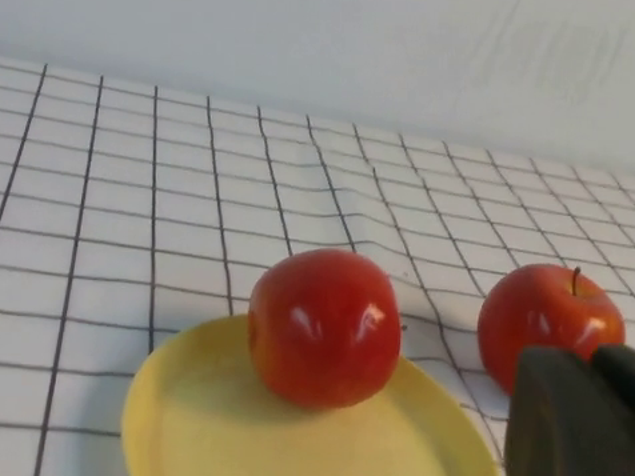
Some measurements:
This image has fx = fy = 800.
The spot at (120, 426) — depth? Roughly is fine. Write numbers in words. Three hundred eighty millimetres
please estimate depth for the spot at (204, 16)
Roughly is fine. Write numbers in words. Seven hundred six millimetres
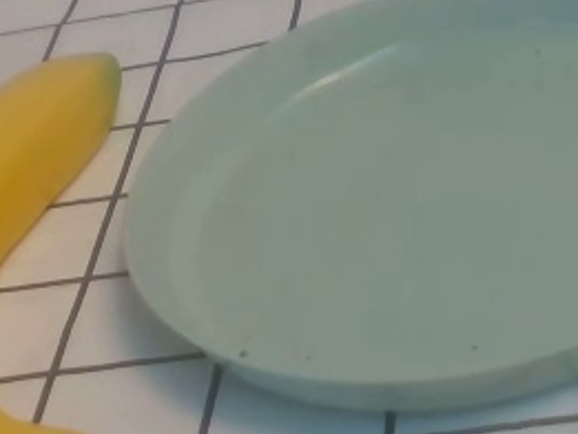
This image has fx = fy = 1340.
The spot at (142, 198) — depth? Roughly is fine. Write numbers in words. Four hundred twenty-two millimetres
please estimate depth for the spot at (366, 346)
Roughly is fine. Write numbers in words. Three hundred sixty millimetres
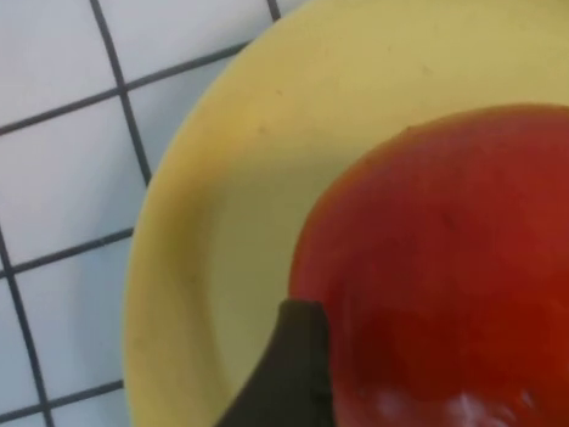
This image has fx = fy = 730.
The spot at (142, 111) — depth? Roughly is fine. Write numbers in words. Two hundred eight millimetres
please estimate depth for the spot at (48, 284)
Roughly is fine. Write numbers in words. Two hundred eleven millimetres
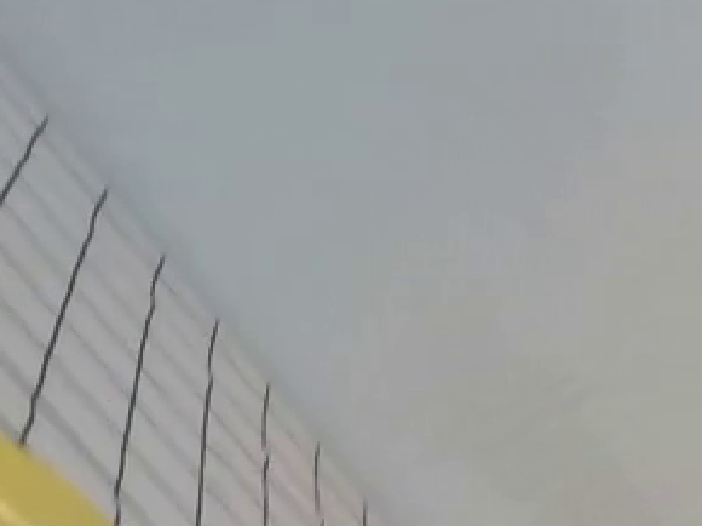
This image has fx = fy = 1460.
The spot at (47, 279) — depth? Roughly is fine. Write numbers in words. Six hundred two millimetres
please estimate depth for the spot at (27, 352)
Roughly is fine. Write numbers in words. Five hundred thirty-six millimetres
